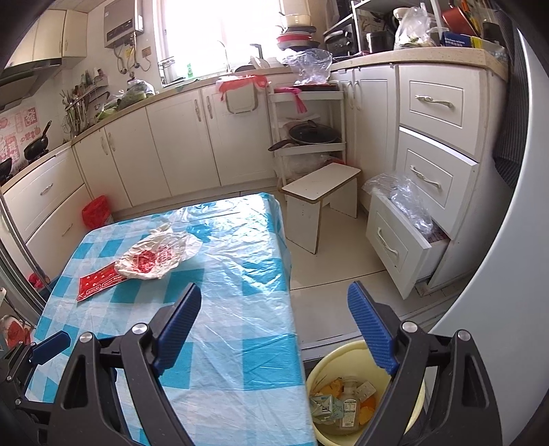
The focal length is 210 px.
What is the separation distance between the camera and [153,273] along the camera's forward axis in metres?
0.27

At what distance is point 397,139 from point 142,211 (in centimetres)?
162.2

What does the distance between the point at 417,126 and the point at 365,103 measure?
339mm

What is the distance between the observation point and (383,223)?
24.80 inches

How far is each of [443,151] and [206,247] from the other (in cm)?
58.6

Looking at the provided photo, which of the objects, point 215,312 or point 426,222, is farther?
point 426,222

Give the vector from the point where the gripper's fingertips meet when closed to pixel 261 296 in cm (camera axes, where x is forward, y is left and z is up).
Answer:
(10.5, 1.6, -4.0)

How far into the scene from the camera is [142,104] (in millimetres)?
931

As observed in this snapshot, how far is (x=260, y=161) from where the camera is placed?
1257mm

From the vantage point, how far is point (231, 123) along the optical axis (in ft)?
3.60

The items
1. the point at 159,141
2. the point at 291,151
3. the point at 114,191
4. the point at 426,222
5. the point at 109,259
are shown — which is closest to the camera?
the point at 109,259

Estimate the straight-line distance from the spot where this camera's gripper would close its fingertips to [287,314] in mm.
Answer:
99

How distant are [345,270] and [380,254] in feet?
0.51

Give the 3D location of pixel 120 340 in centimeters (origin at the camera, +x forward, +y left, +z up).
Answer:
(5.9, 6.1, -4.4)

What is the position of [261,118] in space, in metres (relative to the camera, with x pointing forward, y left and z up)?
(1.091, 0.071, 0.642)

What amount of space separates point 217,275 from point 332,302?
20.78 inches

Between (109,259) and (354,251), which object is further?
(354,251)

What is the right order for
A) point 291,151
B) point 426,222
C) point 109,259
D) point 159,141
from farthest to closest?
point 159,141 > point 291,151 > point 426,222 > point 109,259

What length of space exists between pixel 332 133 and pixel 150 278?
1080 millimetres

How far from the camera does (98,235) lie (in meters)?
0.39

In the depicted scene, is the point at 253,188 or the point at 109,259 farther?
the point at 253,188

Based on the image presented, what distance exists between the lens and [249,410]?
13.1cm

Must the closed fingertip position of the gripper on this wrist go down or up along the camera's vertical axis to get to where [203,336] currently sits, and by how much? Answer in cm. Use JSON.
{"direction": "down", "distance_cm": 7.8}

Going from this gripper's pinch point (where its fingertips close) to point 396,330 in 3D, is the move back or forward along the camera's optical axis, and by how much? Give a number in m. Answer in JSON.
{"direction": "back", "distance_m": 0.062}

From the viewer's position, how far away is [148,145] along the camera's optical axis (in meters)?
1.10

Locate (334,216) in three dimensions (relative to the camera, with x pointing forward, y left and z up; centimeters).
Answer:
(106.0, -31.1, 7.2)

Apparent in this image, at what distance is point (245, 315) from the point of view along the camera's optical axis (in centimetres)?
21.6
